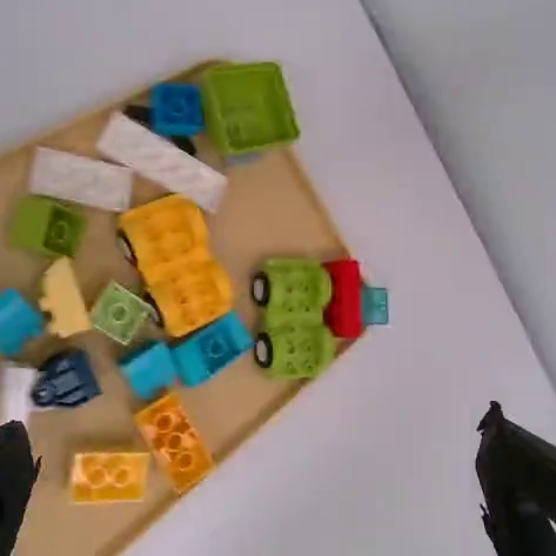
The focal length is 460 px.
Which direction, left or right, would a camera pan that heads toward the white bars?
left
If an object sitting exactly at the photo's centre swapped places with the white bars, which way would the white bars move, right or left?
right
